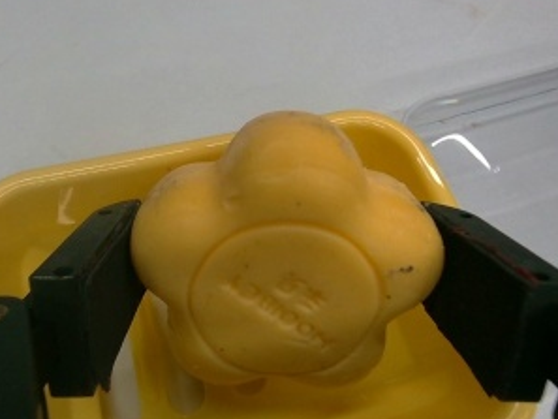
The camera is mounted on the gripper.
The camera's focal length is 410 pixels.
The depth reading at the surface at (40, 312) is 0.06 meters.
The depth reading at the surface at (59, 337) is 0.07 meters.
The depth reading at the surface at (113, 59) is 0.27 meters.
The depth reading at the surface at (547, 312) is 0.07 meters.
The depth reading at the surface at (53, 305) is 0.06 meters.
